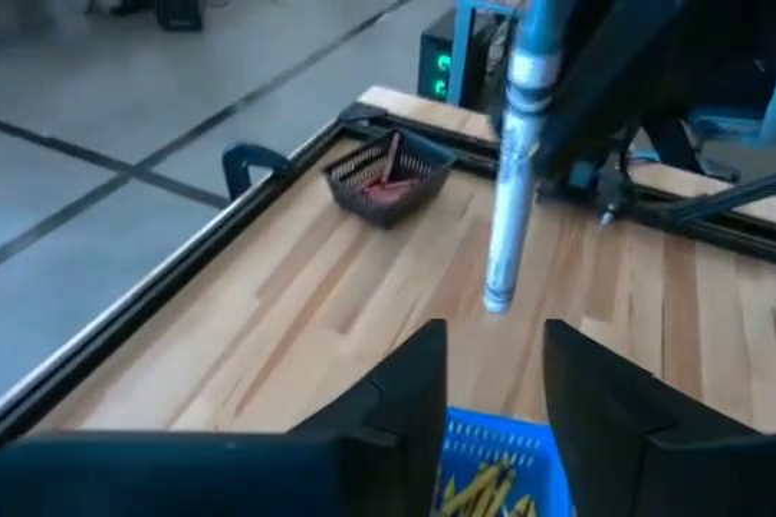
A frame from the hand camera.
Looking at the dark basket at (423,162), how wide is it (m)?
about 0.162 metres
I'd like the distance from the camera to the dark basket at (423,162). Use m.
about 0.666 metres
